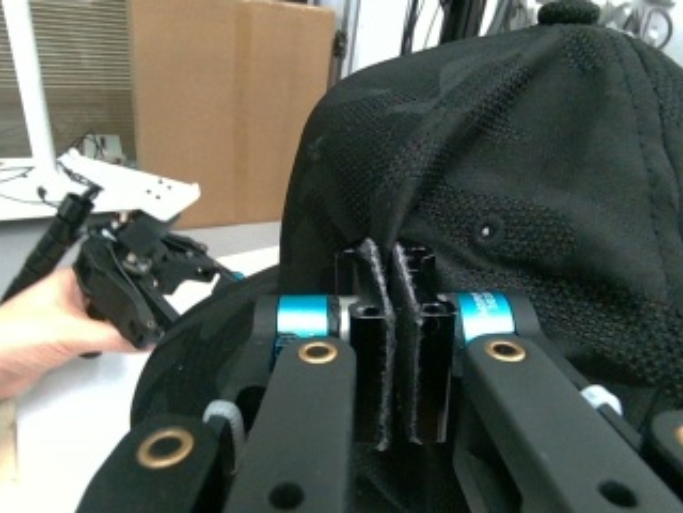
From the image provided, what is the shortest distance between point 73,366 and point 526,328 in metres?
0.407

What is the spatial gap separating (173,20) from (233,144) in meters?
0.491

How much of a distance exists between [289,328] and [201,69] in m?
1.858

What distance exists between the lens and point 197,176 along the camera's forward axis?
189.6cm

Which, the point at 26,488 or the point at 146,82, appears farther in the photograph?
the point at 146,82

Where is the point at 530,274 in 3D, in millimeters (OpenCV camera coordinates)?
(47, 5, 115)

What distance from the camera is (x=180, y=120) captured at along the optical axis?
1.767 meters

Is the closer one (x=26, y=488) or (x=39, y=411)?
(x=26, y=488)

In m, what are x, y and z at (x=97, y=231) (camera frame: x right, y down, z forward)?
(-0.166, -0.017, 0.310)

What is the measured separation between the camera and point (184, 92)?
1.731 meters

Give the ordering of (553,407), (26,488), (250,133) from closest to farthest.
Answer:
(553,407) < (26,488) < (250,133)

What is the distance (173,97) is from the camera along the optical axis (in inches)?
67.77

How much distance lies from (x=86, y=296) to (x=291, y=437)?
0.998ft

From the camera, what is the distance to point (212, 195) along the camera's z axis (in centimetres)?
195.7

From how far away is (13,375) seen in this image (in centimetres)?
30.7

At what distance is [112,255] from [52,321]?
0.191 ft

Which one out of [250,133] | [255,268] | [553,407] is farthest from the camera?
[250,133]

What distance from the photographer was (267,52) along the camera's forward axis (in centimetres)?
180.0

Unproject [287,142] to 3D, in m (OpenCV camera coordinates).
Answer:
(-0.236, -0.494, 2.002)

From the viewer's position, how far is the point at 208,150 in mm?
1868

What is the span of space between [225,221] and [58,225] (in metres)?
1.725

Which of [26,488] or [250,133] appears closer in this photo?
[26,488]

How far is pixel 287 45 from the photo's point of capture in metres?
1.823
